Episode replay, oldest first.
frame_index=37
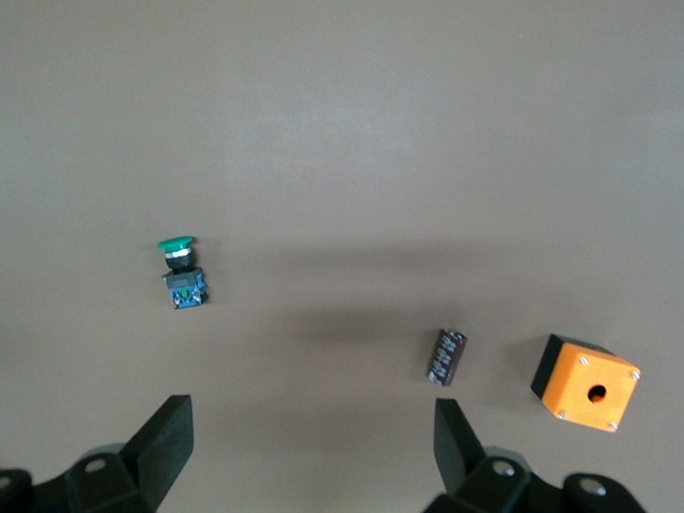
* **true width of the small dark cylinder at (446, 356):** 3 cm
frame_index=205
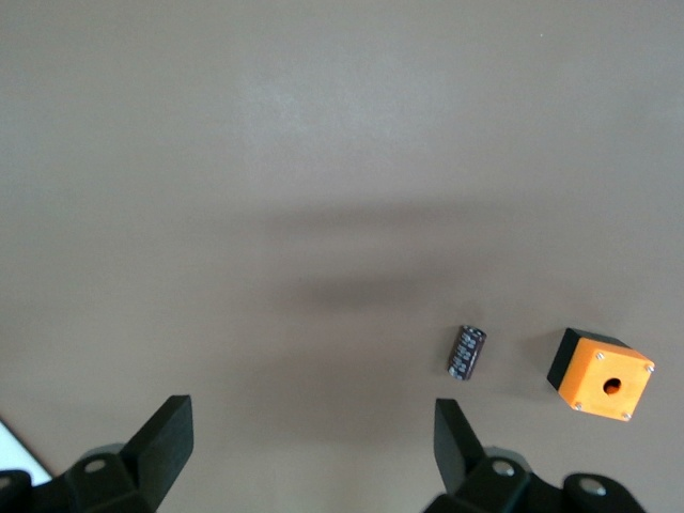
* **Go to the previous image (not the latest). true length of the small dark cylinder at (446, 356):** 7 cm
